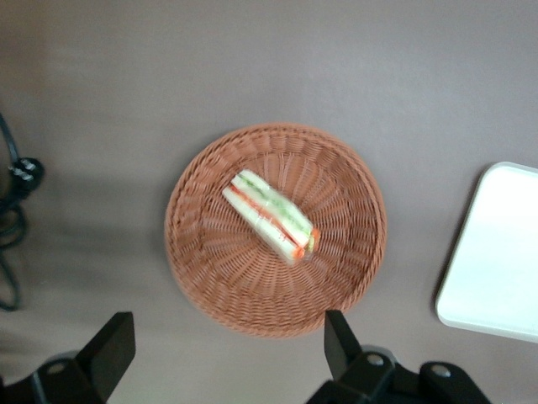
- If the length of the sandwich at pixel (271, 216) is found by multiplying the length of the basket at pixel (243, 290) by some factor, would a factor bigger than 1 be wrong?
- Yes
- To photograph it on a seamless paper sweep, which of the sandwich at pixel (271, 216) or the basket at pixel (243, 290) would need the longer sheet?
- The basket
